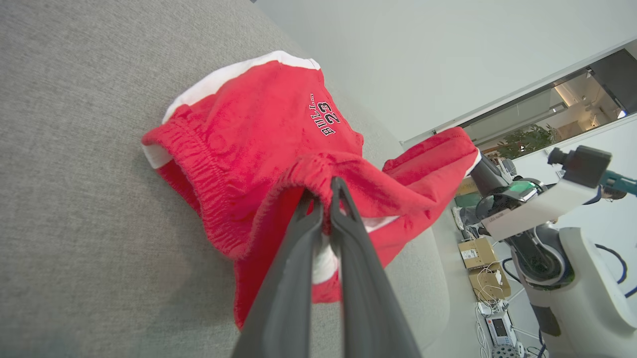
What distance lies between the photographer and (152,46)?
172mm

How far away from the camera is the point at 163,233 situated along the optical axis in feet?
0.457

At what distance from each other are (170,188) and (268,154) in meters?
0.071

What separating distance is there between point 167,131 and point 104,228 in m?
0.059

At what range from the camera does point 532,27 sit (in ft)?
2.425

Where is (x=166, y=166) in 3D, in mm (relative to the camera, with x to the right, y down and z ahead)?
(-93, -3, 148)

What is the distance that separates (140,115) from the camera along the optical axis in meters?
0.149

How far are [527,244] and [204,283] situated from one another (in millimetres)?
295

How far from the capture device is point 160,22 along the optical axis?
0.610ft

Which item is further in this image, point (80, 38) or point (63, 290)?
point (80, 38)

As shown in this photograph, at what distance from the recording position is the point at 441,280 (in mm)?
490

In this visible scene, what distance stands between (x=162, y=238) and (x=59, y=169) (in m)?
0.059

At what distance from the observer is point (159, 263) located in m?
0.134

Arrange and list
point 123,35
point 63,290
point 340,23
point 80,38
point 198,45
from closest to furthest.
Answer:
point 63,290
point 80,38
point 123,35
point 198,45
point 340,23

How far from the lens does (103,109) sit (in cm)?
13.5

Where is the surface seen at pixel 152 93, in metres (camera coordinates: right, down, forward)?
(-0.111, -0.053, 0.161)

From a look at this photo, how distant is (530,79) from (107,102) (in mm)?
1305

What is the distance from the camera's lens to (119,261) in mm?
120

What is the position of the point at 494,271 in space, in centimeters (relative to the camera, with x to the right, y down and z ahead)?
(164.2, 93.4, 222.9)

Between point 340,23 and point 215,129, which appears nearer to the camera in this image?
point 215,129

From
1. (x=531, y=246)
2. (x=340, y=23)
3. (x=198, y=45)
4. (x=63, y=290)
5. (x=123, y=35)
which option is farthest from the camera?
(x=340, y=23)

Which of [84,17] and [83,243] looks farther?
[84,17]

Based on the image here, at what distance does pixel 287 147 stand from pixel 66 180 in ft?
0.465
